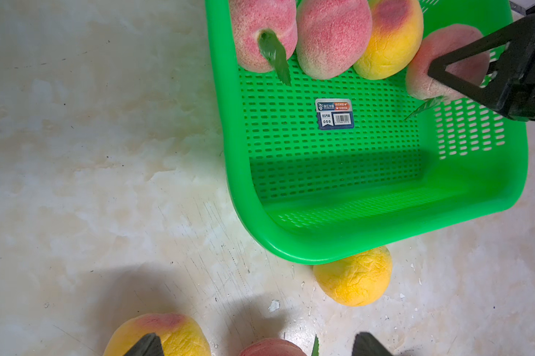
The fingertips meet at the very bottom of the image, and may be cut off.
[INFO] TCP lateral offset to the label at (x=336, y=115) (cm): 10 to the right
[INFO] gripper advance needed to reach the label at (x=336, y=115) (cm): 25
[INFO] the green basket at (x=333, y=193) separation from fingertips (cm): 22
